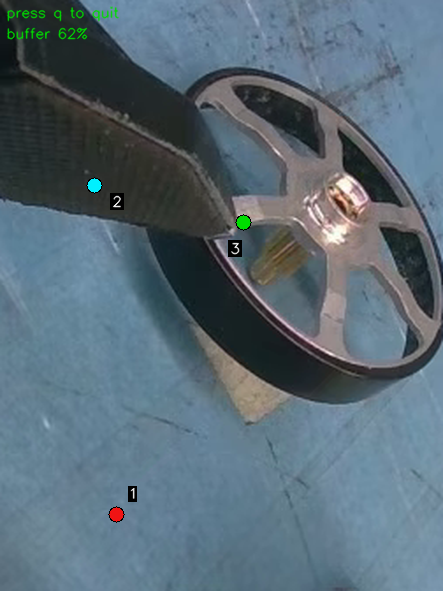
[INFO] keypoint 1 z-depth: 14.7 cm
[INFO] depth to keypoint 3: 15.0 cm
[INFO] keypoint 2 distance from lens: 8.7 cm
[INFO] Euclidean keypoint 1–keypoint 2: 8.5 cm
